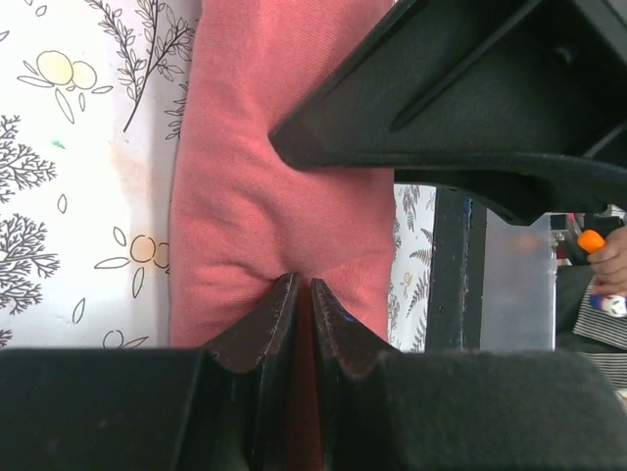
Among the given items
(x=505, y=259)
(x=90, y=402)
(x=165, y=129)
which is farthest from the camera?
(x=505, y=259)

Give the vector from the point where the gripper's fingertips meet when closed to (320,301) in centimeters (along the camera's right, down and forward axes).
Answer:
(0.6, 0.1, -3.5)

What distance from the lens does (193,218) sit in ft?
0.407

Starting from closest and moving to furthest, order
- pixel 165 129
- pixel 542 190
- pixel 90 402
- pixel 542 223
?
pixel 90 402
pixel 165 129
pixel 542 190
pixel 542 223

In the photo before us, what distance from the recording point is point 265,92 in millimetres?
120

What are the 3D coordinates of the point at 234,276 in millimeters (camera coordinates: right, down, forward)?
(-24, 12, 127)

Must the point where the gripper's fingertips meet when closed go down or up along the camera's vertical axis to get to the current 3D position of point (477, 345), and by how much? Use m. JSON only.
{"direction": "down", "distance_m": 0.089}

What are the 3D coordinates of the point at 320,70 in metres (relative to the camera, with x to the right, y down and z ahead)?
(0.005, -0.055, 0.125)

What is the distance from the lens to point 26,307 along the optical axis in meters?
0.107

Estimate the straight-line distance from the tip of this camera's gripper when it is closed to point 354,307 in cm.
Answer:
2.2

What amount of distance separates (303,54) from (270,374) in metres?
0.097

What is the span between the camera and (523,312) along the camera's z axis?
537 mm

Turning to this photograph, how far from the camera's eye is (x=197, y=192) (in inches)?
4.85

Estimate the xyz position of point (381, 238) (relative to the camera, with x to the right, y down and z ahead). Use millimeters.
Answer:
(29, 0, 149)

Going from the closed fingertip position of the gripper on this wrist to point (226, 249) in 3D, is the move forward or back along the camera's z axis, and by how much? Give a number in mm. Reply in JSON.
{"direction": "back", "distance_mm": 25}

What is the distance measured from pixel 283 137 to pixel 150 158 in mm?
51

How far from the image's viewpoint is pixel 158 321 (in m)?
0.136

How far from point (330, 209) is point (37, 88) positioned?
0.315 feet

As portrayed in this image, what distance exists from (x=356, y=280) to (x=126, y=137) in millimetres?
96

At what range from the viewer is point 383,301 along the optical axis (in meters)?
0.158

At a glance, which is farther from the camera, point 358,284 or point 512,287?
point 512,287

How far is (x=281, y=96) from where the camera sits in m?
0.122

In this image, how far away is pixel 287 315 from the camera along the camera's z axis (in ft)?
0.347

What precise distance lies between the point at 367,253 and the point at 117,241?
0.089m

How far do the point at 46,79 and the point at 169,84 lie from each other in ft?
0.134

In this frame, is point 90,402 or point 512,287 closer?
point 90,402

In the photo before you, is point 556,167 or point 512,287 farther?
point 512,287
